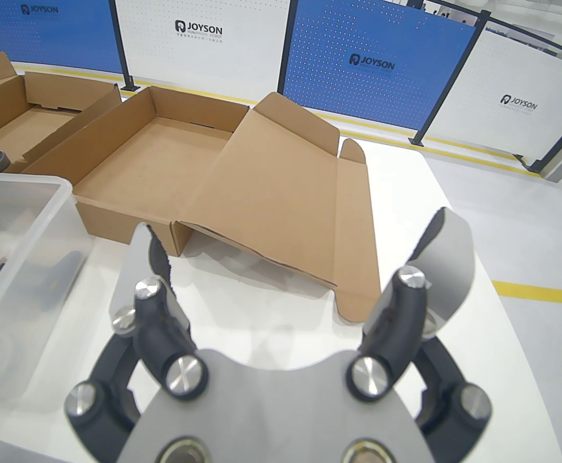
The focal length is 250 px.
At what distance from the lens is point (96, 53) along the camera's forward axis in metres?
2.073

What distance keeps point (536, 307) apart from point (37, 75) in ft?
7.204

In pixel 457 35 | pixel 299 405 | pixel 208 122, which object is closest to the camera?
pixel 299 405

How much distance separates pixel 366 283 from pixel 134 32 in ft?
9.185

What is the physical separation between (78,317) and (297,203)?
0.956 feet

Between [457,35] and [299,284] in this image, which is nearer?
[299,284]

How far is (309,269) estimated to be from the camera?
11.75 inches

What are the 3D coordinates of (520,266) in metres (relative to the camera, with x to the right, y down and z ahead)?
(1.490, 0.221, 1.455)

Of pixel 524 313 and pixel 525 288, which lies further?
pixel 525 288

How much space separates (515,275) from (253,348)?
1.821 meters

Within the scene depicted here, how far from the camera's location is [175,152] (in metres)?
0.441

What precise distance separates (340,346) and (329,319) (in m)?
0.030

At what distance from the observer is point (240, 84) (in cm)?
222.1

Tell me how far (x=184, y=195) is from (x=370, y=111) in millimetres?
2443

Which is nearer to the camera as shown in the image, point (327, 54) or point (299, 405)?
point (299, 405)

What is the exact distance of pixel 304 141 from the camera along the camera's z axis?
19.19 inches

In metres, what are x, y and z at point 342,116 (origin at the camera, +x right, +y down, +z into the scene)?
(0.622, -1.151, 2.368)

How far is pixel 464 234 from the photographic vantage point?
0.289ft

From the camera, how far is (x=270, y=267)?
0.326 m

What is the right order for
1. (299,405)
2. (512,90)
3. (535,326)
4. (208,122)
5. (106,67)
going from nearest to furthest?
(299,405), (208,122), (535,326), (512,90), (106,67)

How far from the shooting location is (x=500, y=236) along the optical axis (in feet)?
5.245

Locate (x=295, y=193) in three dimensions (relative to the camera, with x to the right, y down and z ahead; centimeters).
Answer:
(2.3, -5.9, 37.4)

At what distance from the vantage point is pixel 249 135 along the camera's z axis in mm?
408
